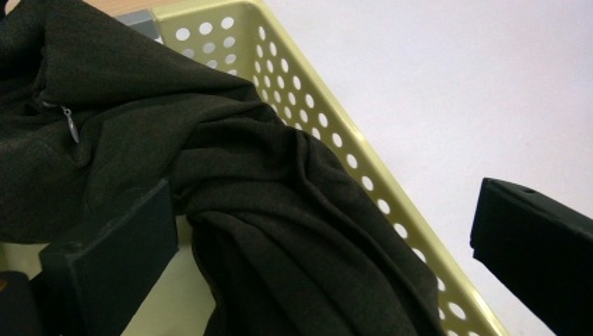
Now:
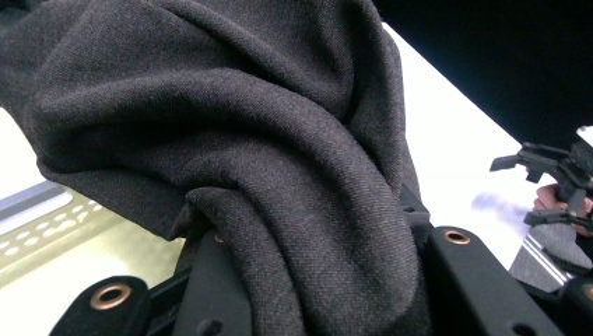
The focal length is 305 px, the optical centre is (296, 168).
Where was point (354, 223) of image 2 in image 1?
moved
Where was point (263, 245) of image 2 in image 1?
moved
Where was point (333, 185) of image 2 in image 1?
moved
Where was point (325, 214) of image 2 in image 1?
moved
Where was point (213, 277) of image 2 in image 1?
on the gripper
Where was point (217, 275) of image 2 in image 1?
on the gripper
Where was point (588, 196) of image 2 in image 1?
out of view
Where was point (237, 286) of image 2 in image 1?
on the gripper
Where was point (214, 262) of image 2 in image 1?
on the gripper
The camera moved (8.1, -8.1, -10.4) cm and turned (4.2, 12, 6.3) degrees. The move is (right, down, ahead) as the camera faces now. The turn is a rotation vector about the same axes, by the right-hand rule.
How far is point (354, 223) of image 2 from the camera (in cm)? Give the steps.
Same point in image 1: it moved, so can't triangulate
Depth by eye: about 6.6 cm
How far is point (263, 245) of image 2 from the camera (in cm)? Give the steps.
Same point in image 1: it moved, so can't triangulate
Depth by eye: about 6.6 cm
